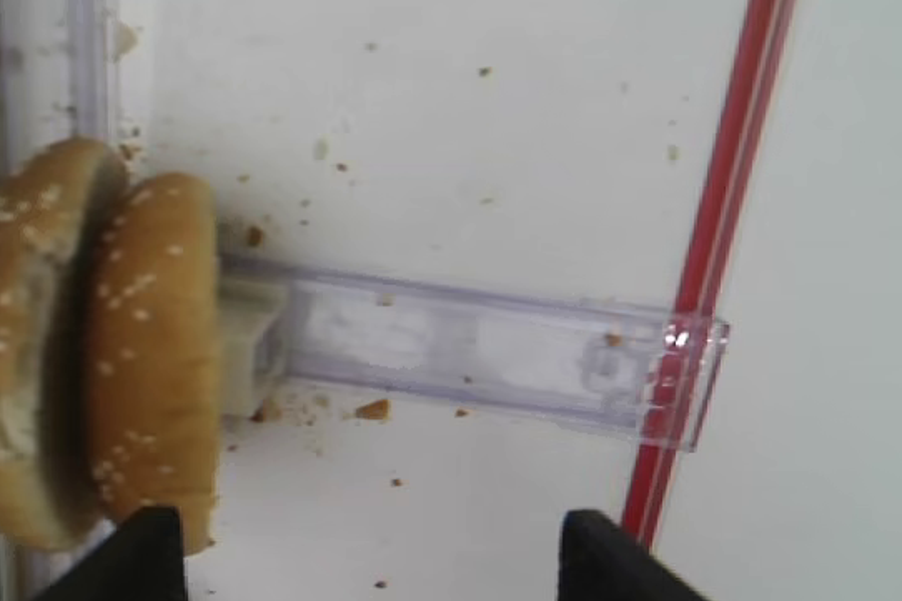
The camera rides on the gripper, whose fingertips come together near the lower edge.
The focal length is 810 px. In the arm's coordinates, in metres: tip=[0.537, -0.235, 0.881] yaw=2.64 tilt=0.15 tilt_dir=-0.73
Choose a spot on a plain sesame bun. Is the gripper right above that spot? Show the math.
Plain sesame bun: pixel (15, 357)
Where the gripper would land: (429, 328)
Gap right in the picture: about -0.066 m
Gap up in the picture: about 0.022 m (measured parallel to the ground, though from here the point appears below the landing spot)
Picture right, in the arm's axes = (cos(yaw), sin(yaw)) = (cos(2.64), sin(2.64)) = (-0.877, 0.481)
Picture up, in the arm's axes = (-sin(yaw), cos(yaw)) = (-0.481, -0.877)
Move = gap right * picture right + gap up * picture up = -0.066 * (-0.877, 0.481) + 0.022 * (-0.481, -0.877) = (0.047, -0.051) m
Goal = tip + move = (0.537, -0.235) + (0.047, -0.051) = (0.584, -0.286) m
Distance to move = sqrt(0.047^2 + (-0.051)^2) = 0.069 m
Lined up (within 0.02 m)? 0.069 >= 0.02, so no
